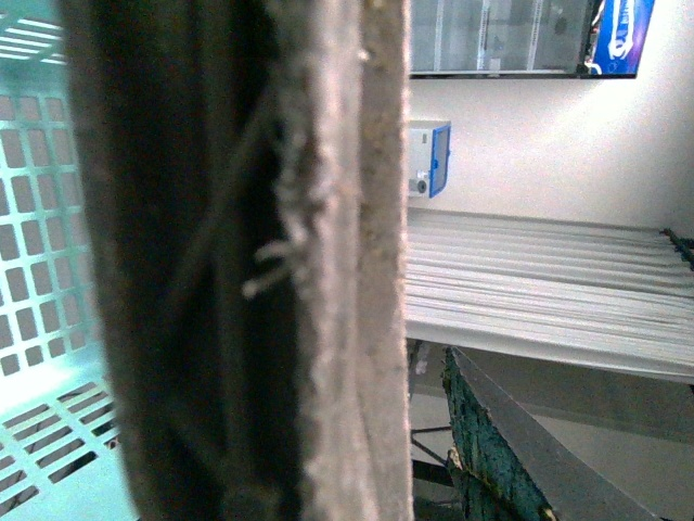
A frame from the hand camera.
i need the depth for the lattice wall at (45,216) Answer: The lattice wall at (45,216) sits about 10.7 in away.
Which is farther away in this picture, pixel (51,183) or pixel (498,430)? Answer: Pixel (51,183) is the farther one.
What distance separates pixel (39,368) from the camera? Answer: Somewhere near 11.3 in.
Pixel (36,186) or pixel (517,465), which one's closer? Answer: Pixel (517,465), it seems.
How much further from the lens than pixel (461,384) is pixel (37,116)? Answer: Roughly 6.7 in farther from the camera.
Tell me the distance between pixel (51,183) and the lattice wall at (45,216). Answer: That's roughly 0.8 in.
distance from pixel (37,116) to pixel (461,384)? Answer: It's about 11.5 in.
